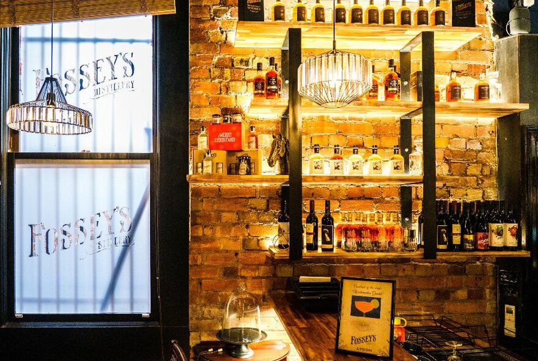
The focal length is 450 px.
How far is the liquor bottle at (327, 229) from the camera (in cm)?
276.4
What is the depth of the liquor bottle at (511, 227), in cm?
279.5
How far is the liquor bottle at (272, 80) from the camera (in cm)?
279.9
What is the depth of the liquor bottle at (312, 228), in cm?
279.3
